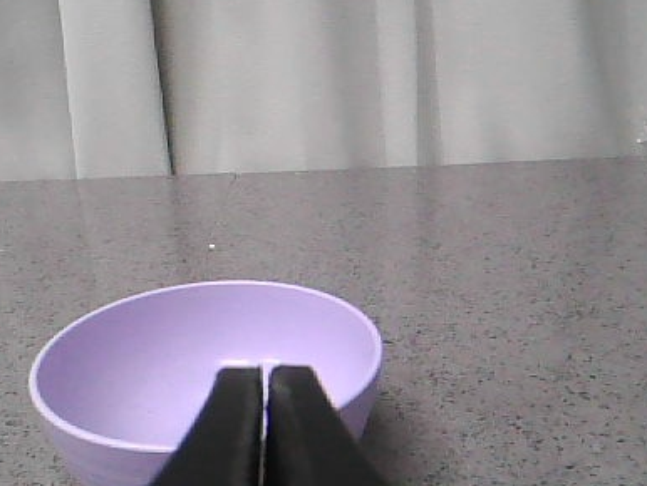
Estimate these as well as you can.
- nearer the camera? the point at (408,480) or the point at (585,300)
[a] the point at (585,300) [b] the point at (408,480)
- [b]
- the depth at the bowl located at (153,362)?
[a] 36.1 cm [b] 23.3 cm
- [a]
- Work out which of the point at (41,299) and the point at (294,191) is closer to the camera.
[a] the point at (41,299) [b] the point at (294,191)
- [a]
